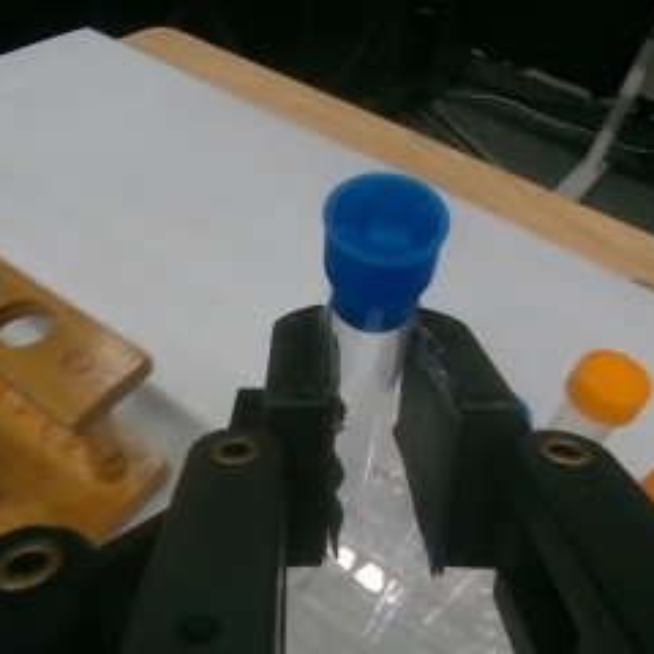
From the image, the width of the blue cap @ (x=385, y=213) is estimated at 0.5 in.
Judging from the image, the blue cap @ (x=385, y=213) is about 0.8 in long.
The camera depth at the blue cap @ (x=385, y=213) is 2.9 in.
